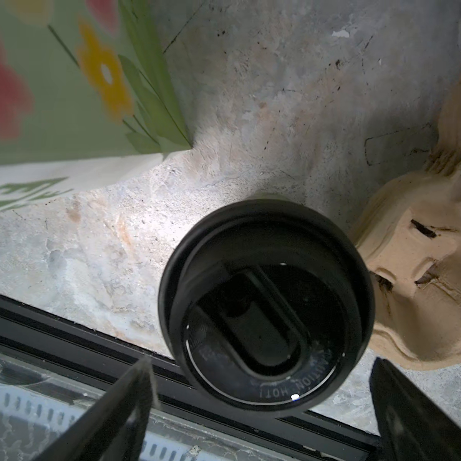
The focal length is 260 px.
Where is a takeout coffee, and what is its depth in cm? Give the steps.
Location: (265, 295)
Endpoints: (208, 215), (324, 400)
Size in pixels = sqrt((324 - 208)^2 + (400 - 215)^2) = 218 px
Real size: about 8.1 cm
Depth = focal length * real size / size in pixels = 260 * 8.1 / 218 = 9.7 cm
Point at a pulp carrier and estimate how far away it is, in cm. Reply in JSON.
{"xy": [460, 223], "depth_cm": 15.2}
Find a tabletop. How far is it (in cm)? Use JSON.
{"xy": [280, 100], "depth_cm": 18.5}
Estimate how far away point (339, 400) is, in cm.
25.6
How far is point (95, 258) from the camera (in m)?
0.221
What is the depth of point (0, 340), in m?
0.249
